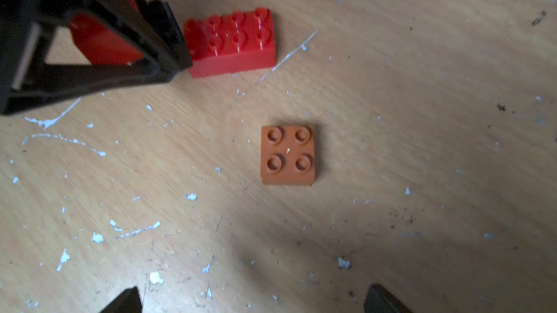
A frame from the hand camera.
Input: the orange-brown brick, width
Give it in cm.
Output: roughly 3.1 centimeters
